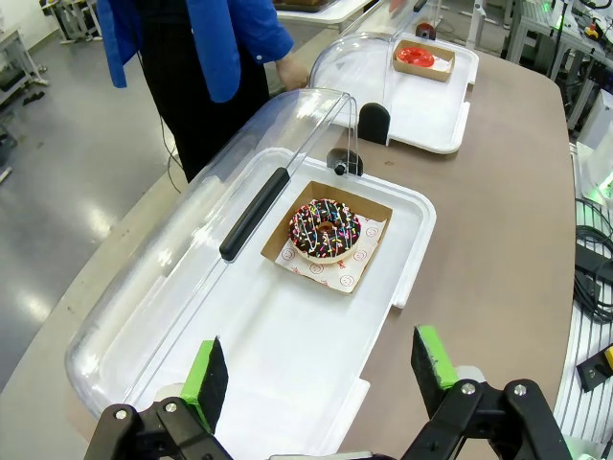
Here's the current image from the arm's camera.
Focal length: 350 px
What is the distance between the camera and the surface at (296, 384)? Give it in inches.
14.8
Give me the range from the camera to the surface at (94, 193). Give it in inches.
71.3
Does the gap between the lens and the surface at (411, 98) exceed 10 inches?
Yes
I'd like the distance from the camera to the surface at (398, 206). Give it in inches.
19.4
Need depth of the surface at (321, 258) from the camera. Give it in inches.
17.0
